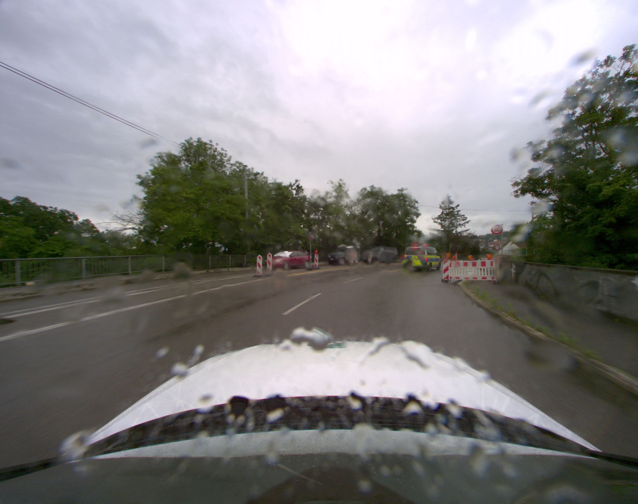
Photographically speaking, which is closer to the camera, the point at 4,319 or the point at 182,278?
the point at 4,319

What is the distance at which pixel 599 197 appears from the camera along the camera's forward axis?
11.2 metres

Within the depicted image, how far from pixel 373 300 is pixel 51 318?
7865 mm

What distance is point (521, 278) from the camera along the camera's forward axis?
337 inches

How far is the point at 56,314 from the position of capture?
18.6 ft

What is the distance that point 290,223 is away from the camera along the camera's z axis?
24687 mm

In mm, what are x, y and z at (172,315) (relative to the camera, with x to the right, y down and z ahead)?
(-3579, 1511, 5663)

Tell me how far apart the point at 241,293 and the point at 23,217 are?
5470 cm

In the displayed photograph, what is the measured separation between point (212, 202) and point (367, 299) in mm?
15315

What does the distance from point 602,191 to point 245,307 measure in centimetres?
1655

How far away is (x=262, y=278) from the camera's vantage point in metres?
13.1

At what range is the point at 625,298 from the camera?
15.1 ft

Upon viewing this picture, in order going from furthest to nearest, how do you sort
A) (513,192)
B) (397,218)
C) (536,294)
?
(397,218) > (513,192) > (536,294)

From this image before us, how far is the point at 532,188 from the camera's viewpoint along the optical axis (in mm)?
17613

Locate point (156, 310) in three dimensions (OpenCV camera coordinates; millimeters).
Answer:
(-4224, 1498, 6058)

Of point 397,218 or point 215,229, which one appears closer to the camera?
point 215,229

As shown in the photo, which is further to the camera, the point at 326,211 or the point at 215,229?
the point at 326,211

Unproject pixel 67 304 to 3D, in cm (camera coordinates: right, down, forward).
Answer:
(-717, 148, 668)

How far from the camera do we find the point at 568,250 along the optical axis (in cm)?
1455

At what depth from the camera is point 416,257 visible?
1815cm

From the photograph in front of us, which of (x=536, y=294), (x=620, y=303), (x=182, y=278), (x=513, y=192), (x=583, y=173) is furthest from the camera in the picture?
(x=513, y=192)

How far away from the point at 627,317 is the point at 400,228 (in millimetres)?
29109

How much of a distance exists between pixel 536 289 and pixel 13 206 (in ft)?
231
